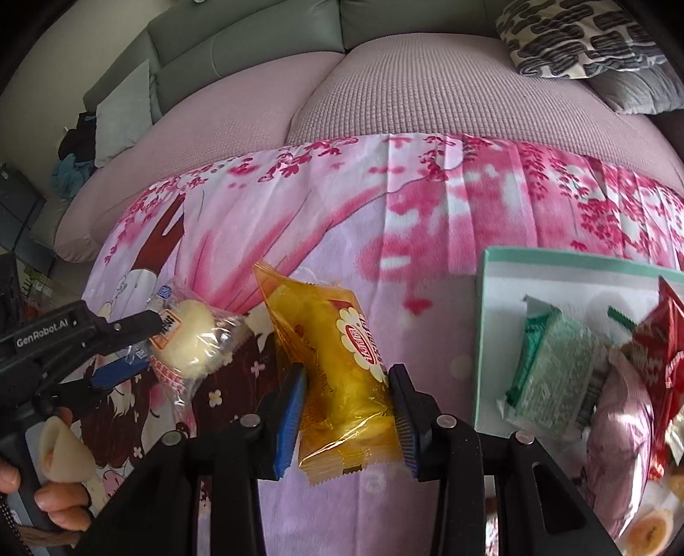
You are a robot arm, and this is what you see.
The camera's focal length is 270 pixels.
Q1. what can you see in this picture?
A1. there's a sofa with cushions, a printed cloth, several wrapped snacks, a box with packets in it, and black grippers with a hand at the left.

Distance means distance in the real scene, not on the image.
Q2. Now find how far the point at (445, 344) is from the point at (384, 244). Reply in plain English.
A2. The distance is about 78 mm.

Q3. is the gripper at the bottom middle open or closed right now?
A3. its jaws are partly open, with a wrapped snack between them.

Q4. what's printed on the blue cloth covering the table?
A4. the cloth isn't blue, it's pink and white, with pink blossoms and parts of a cartoon-style figure on it.

